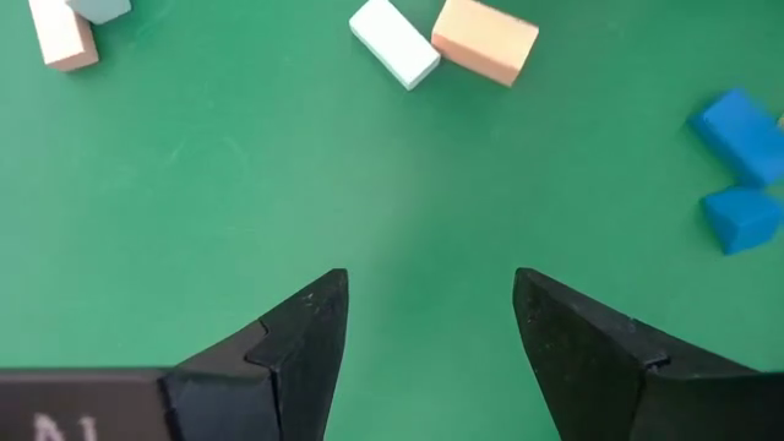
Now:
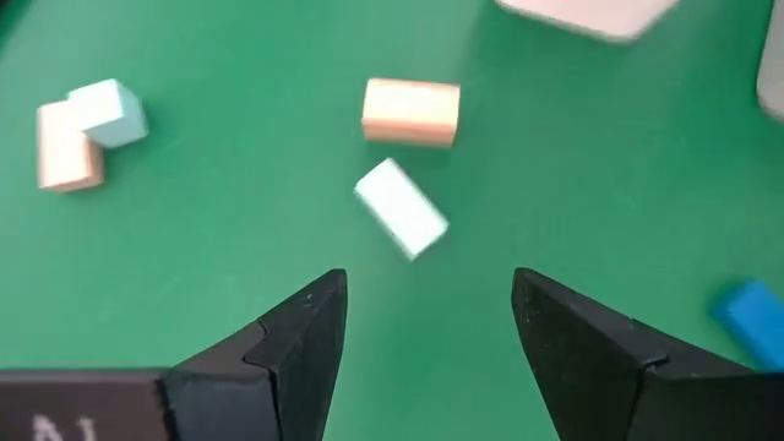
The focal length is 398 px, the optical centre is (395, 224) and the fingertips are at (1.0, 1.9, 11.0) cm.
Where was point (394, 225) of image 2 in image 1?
[388, 57]
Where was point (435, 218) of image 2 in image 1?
[426, 47]
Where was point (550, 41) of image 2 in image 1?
out of view
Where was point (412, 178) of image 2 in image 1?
[399, 11]
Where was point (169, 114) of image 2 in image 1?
out of view
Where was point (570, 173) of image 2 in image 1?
out of view
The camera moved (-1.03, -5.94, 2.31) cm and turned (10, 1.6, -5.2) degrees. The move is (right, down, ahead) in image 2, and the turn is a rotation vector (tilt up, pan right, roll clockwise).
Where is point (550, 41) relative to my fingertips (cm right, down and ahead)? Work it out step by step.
Same point in image 1: out of view, so can't triangulate
Depth ~ 29.9 cm
Right of the camera ~ 11.8 cm
Down from the camera ~ -13.9 cm
From the fingertips = (right, down, depth) - fingertips = (11.8, -13.9, 29.9) - (1.0, 1.9, 11.0) = (10.8, -15.8, 18.9) cm
Between the fingers? no
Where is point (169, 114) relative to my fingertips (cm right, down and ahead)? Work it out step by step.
Same point in image 1: out of view, so can't triangulate
Depth ~ 28.7 cm
Right of the camera ~ -16.5 cm
Down from the camera ~ -8.0 cm
From the fingertips = (right, down, depth) - fingertips = (-16.5, -8.0, 28.7) - (1.0, 1.9, 11.0) = (-17.5, -9.9, 17.7) cm
Between the fingers? no
